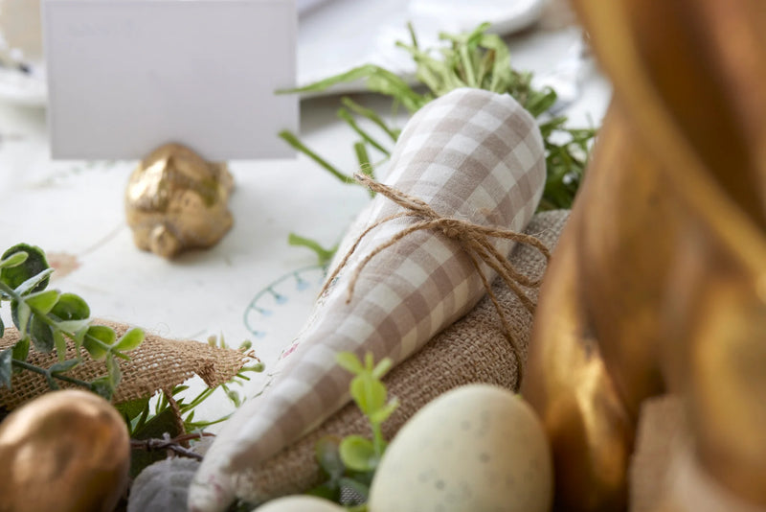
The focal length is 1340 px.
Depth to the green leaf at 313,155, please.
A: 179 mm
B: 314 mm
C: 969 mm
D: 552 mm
D
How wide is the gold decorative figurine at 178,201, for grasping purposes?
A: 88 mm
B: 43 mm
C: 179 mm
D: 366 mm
B
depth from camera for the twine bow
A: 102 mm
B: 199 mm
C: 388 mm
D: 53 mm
C
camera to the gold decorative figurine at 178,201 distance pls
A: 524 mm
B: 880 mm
A
